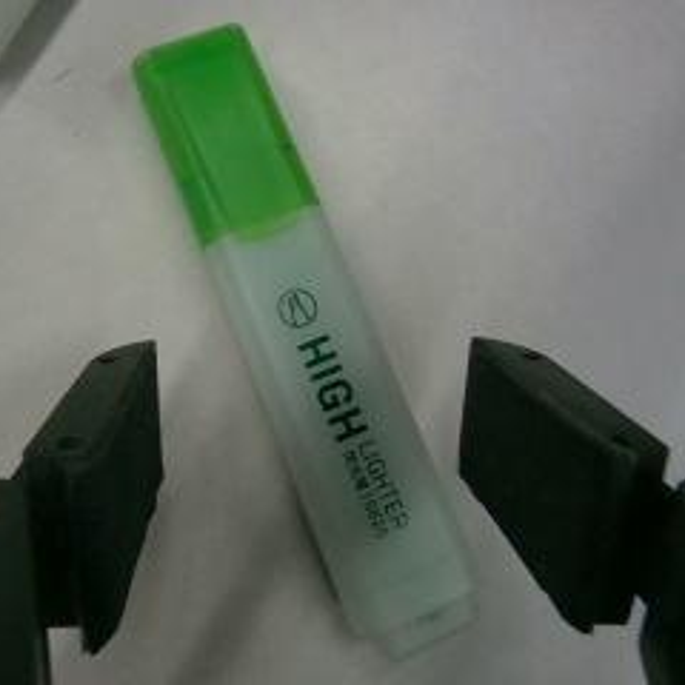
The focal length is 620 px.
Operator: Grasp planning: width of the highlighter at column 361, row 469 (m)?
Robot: Best guess: 0.023 metres.
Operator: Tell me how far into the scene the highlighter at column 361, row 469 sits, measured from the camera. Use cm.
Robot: Its depth is about 10.8 centimetres.
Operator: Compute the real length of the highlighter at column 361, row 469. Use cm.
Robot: It measures roughly 11.8 centimetres.
